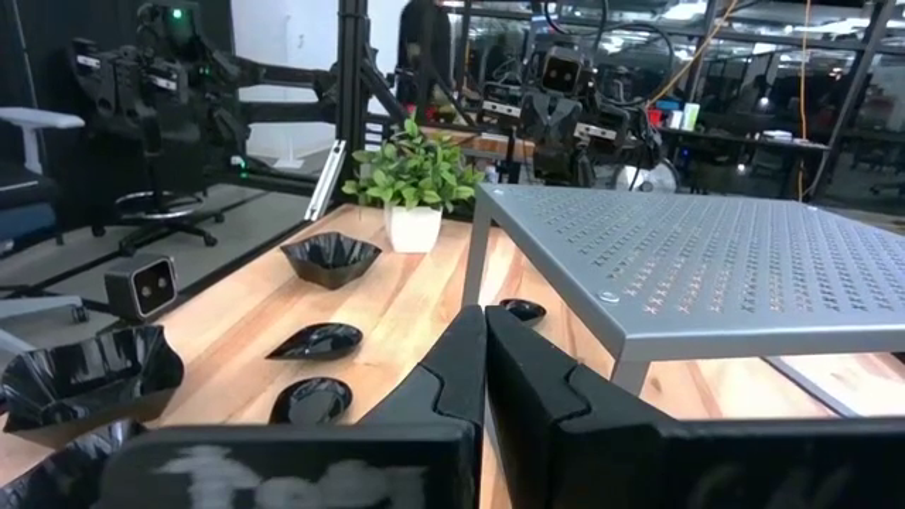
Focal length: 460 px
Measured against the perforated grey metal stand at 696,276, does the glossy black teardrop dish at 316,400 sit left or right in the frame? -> left
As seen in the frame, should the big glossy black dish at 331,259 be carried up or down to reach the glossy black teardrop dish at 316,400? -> down
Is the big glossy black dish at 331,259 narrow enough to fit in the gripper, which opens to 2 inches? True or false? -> false
